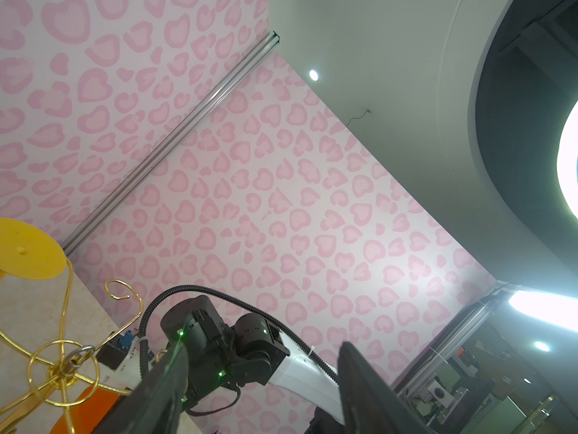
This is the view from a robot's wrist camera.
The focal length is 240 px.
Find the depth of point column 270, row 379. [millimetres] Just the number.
346
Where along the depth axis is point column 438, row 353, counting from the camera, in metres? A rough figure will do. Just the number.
0.78
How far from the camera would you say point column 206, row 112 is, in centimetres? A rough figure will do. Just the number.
77
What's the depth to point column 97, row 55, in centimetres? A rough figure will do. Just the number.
42
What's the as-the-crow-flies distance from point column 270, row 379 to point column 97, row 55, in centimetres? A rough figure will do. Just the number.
61
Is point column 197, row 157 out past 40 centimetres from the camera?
yep
